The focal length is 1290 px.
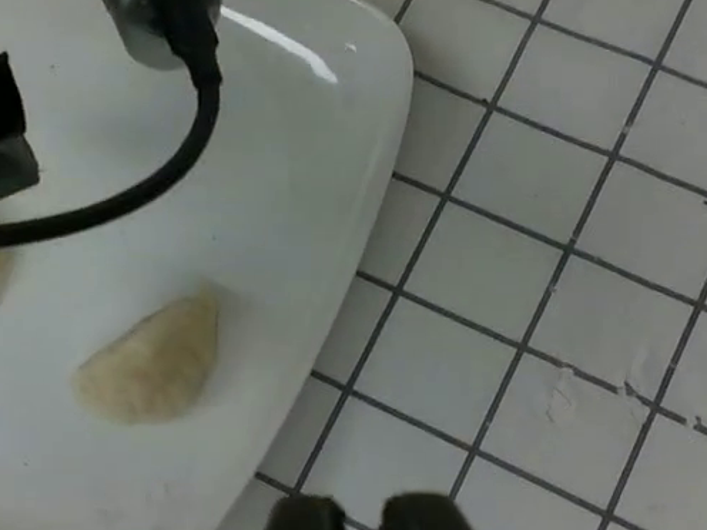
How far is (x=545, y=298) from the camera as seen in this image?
457mm

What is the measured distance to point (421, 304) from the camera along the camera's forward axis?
0.460 metres

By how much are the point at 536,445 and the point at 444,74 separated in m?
0.145

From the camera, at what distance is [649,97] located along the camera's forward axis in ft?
1.576

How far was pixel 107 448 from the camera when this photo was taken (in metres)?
0.448

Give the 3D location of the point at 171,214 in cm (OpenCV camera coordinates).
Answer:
(-6.7, -1.9, 47.7)

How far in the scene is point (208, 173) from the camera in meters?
0.480

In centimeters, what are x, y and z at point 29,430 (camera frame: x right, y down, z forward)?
(-11.4, 5.9, 45.4)

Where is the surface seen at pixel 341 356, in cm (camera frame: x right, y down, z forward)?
(-0.4, 3.2, 45.5)

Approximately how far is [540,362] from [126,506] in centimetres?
15.1

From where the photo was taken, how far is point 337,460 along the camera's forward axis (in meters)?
0.443

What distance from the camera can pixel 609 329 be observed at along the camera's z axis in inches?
17.74

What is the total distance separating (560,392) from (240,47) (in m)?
0.178

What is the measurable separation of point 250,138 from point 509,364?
0.419ft

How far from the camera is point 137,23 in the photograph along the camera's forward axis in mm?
325

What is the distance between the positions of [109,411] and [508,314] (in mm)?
143

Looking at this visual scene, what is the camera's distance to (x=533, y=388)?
0.446 m

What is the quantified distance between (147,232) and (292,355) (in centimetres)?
7.5
